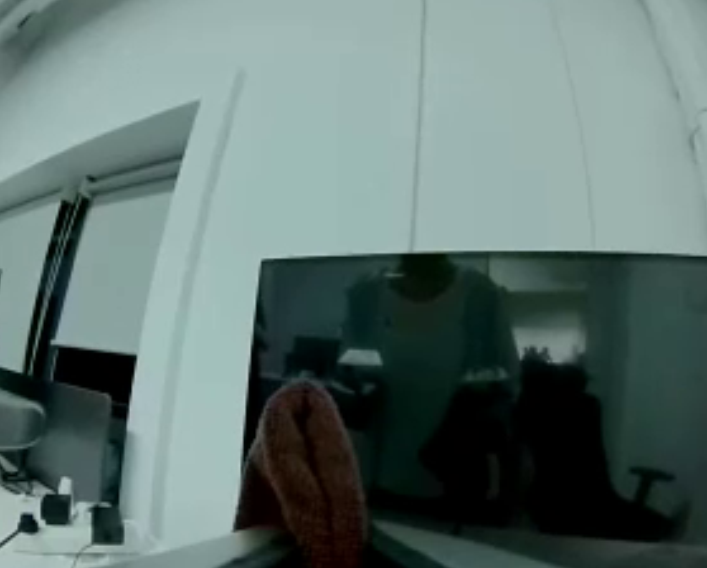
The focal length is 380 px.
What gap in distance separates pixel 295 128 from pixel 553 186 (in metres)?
0.550

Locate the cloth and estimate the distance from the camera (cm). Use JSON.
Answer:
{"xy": [310, 516], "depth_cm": 8.4}

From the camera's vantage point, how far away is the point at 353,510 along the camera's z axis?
86mm

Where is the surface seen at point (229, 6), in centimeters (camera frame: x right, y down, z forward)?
(-40.5, -94.2, 113.1)

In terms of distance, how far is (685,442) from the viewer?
254mm

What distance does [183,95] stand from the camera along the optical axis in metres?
0.986

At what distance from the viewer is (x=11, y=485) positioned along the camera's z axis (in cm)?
59.7

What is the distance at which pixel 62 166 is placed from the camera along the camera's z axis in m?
1.240

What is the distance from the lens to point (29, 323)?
3.902 feet

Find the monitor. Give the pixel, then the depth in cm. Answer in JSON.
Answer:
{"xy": [553, 414], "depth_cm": 30.5}

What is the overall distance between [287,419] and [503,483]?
29.4 cm

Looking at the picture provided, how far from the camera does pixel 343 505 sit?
0.086 m

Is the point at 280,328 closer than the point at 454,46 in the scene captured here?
Yes

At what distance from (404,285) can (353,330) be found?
70mm

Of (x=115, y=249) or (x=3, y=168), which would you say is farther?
(x=3, y=168)

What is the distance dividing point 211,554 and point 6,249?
6.831ft

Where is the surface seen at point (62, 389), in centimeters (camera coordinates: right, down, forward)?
(-63.9, 21.5, 69.3)

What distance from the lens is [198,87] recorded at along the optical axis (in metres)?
0.973

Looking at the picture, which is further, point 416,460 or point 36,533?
point 36,533
